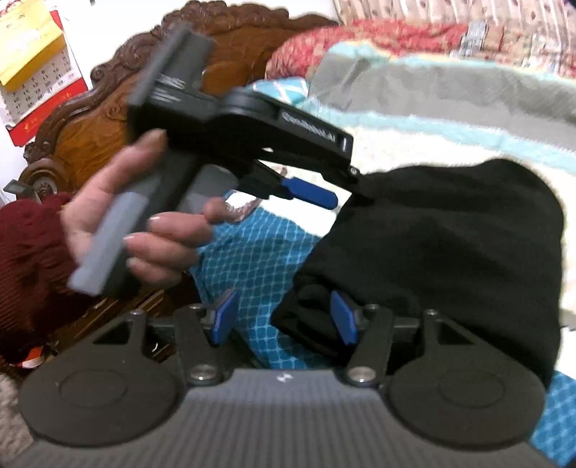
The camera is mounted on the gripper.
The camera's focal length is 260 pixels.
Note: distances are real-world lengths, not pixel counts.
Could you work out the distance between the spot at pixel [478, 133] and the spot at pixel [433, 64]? Approximately 33.1 centimetres.
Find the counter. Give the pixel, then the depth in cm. I can't spot any counter.
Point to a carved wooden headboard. [108, 111]
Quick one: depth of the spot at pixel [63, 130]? Roughly 58.8 centimetres.
